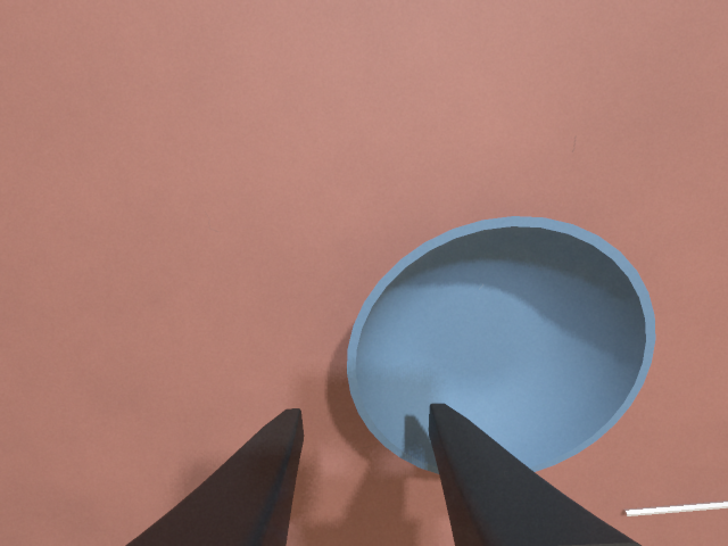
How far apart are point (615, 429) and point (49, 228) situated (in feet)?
0.833

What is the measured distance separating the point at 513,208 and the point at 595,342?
59mm

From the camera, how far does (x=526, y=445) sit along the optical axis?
0.135 meters

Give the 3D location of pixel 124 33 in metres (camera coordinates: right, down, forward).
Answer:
(-0.076, -0.076, 0.108)

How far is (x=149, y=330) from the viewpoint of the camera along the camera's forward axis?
14.2 centimetres

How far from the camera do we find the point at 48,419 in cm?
15.8

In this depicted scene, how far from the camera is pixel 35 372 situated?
15.0cm

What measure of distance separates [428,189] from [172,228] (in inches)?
3.79

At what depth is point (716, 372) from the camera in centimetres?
14.7

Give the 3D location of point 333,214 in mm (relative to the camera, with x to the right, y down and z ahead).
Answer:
(-11, -22, 126)

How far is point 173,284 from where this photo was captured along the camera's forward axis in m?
0.135

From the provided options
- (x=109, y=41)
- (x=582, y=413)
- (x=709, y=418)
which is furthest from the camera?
(x=709, y=418)

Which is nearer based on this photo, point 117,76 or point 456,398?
point 117,76

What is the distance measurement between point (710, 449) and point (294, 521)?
20.7 centimetres

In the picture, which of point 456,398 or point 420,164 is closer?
point 420,164

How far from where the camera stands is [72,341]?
144 mm

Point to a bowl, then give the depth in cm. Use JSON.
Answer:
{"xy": [503, 340], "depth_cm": 13.8}

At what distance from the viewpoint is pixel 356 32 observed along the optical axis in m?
0.107
